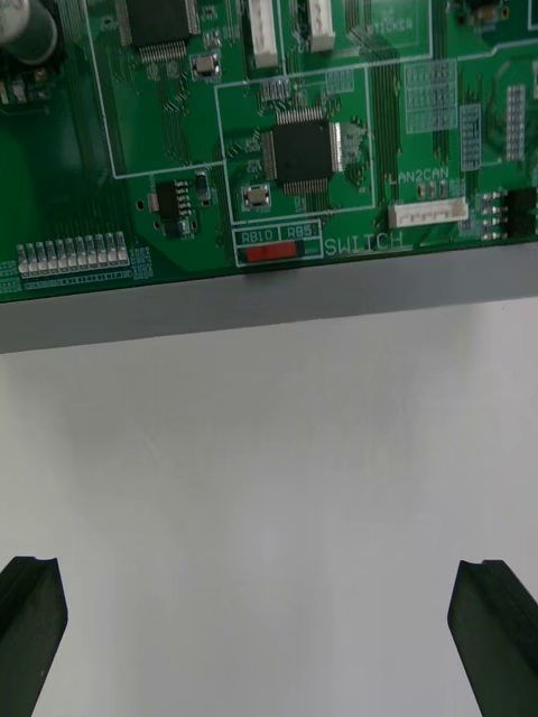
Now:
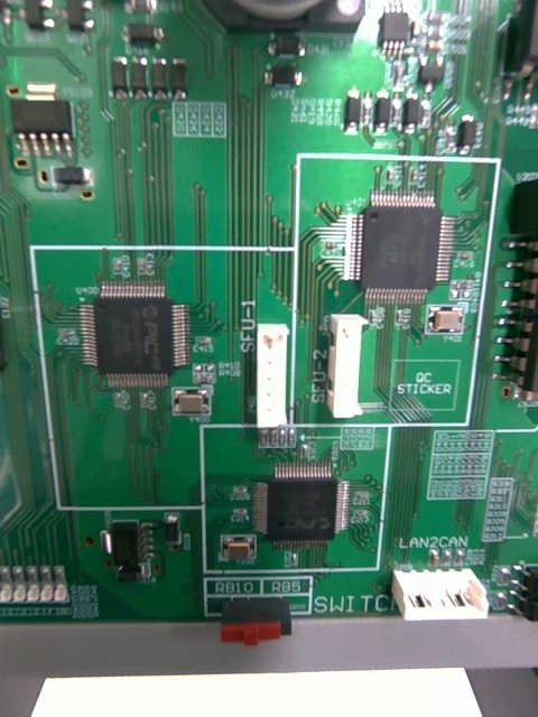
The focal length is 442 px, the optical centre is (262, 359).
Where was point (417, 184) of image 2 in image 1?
out of view
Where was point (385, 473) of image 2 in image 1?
[367, 112]
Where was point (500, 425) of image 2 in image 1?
[460, 52]
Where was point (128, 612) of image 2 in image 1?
[175, 270]
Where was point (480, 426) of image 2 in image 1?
[443, 56]
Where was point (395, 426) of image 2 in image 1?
[369, 65]
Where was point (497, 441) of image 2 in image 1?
[460, 69]
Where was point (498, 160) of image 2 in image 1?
out of view
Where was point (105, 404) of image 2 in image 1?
[141, 79]
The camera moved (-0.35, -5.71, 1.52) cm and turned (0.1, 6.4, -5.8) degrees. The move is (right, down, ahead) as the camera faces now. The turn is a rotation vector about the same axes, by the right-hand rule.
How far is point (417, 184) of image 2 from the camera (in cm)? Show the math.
Same point in image 1: out of view, so can't triangulate
Estimated depth ≈ 5.3 cm
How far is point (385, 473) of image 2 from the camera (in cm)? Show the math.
Same point in image 1: (367, 112)
Lens distortion: small
With the camera's turn undone = (367, 112) rotated by (-0.1, -6.4, 5.8) degrees = (340, 128)
Disparity in y = 128 - 473 = -345 px
Pixels from centre = 128 - 359 = -231 px
Depth = (focal length * move down - pixels from centre * move ahead) / disparity = (442 * (-5.71) - (-231) * 1.52) / (-345) = (-2523.82 - (-351.12)) / (-345) = -2172.7 / (-345) = 6.3 cm
